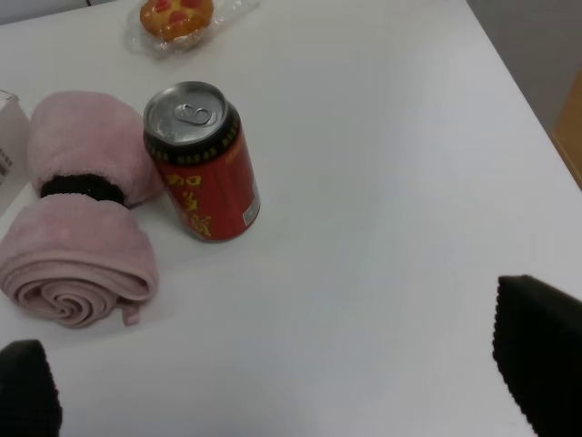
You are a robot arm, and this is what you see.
Can I get the width of the red can? No need to be exact. Reply in plain English.
To fit around the red can, the fingers should spread 5 cm.
